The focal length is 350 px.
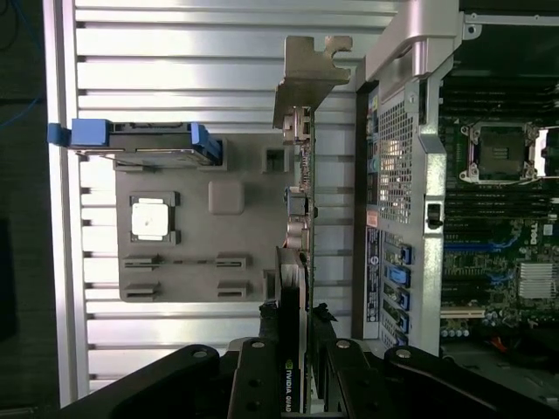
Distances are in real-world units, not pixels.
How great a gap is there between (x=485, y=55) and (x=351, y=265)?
27.1cm

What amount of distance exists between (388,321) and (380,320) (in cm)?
2.3

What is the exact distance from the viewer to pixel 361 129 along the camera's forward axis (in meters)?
0.413

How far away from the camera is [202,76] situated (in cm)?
42.1

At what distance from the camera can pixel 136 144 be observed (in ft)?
0.888

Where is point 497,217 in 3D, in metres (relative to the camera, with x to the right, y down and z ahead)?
(0.271, 0.005, 0.422)

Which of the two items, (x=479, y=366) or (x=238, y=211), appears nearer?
(x=238, y=211)

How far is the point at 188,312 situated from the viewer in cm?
43.8

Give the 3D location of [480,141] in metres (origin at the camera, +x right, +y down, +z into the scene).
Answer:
(0.246, -0.087, 0.415)

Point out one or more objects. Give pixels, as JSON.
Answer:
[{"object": "gpu", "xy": [299, 218]}]

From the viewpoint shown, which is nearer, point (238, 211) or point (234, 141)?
point (238, 211)

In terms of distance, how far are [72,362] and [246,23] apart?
482mm

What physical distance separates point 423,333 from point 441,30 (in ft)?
0.779

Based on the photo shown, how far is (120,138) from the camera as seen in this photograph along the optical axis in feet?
0.889

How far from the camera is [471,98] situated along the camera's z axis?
1.352 feet

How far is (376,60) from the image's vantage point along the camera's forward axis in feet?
1.122

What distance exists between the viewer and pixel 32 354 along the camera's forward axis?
128.8cm

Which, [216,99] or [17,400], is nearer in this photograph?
[216,99]
